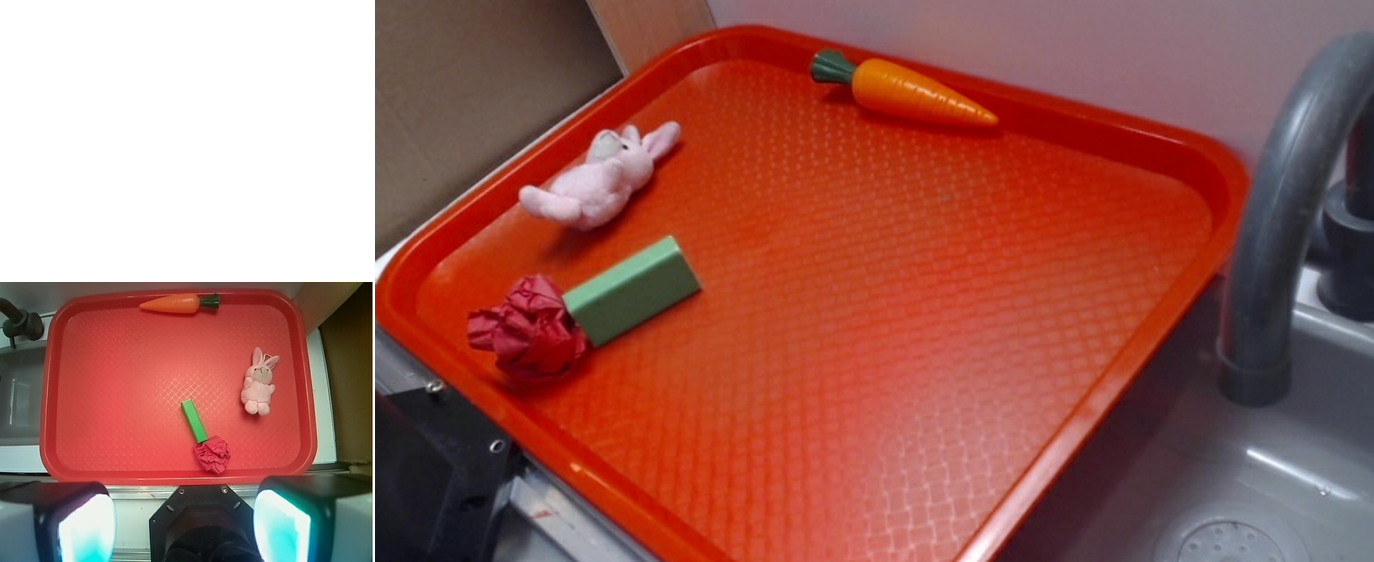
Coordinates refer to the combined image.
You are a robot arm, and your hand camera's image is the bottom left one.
I want to know how far the crumpled red cloth at (211, 454) is from the camera. (Unit: cm)
Answer: 26.4 centimetres
Judging by the image, how wide do you think the tray at (117, 399) is (cm)?
Answer: 27.5 centimetres
Determine the length of the tray at (117, 399). (Unit: cm)
Answer: 43.0 centimetres
How much distance separates the camera from the green block at (193, 421) (cm)?
Answer: 27.5 centimetres
